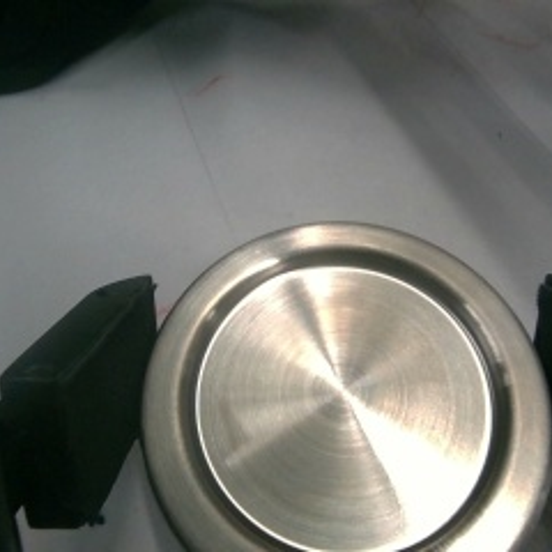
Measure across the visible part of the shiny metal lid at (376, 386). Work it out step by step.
Physical span ≈ 6.1 cm
Edges: (146, 386), (543, 386)
Span in the image = 543 - 146 = 397 px
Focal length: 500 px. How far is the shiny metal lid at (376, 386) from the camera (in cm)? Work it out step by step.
Depth = focal length × physical span / span in the image = 500 × 6.1 / 397 = 7.7 cm
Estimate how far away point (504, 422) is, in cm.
7.4
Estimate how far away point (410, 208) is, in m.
0.131
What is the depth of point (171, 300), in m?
0.116
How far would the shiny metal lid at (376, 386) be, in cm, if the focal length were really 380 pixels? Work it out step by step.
Depth = focal length × physical span / span in the image = 380 × 6.1 / 397 = 5.8 cm
